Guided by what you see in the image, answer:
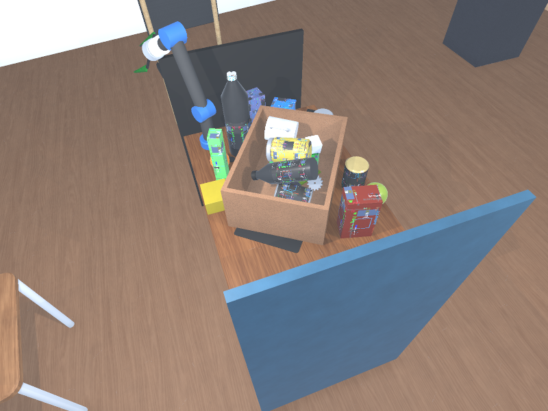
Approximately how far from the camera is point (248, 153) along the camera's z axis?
44.34 inches

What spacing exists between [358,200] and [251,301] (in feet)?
1.640

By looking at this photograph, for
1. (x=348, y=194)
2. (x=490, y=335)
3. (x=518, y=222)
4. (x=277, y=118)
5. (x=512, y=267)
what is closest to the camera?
(x=348, y=194)

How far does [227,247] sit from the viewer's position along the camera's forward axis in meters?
1.055

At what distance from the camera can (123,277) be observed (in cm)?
171.2

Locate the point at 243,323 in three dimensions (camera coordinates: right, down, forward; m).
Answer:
(-0.053, 0.205, 0.609)

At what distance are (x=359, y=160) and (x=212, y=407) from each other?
1.077 m

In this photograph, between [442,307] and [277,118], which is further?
[442,307]

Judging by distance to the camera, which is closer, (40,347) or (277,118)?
(277,118)

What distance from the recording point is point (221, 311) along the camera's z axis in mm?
1593

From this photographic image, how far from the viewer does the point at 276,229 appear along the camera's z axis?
1.051 meters

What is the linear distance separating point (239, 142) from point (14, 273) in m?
1.384

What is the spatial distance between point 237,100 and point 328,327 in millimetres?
726

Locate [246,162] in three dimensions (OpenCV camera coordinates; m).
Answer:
(-0.089, -0.137, 1.122)

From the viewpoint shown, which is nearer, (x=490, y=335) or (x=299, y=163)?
(x=299, y=163)

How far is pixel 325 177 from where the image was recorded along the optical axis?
4.004 feet

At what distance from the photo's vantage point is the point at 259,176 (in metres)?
1.061

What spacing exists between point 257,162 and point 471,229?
770mm

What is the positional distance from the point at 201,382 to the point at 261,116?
3.493 feet

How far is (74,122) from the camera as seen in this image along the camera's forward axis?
2481mm

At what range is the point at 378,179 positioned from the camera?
2071 mm

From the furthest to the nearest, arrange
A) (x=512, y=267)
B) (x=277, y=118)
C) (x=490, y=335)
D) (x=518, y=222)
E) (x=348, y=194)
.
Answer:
(x=518, y=222) → (x=512, y=267) → (x=490, y=335) → (x=277, y=118) → (x=348, y=194)

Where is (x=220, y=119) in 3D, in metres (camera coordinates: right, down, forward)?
(-0.243, -0.388, 1.586)
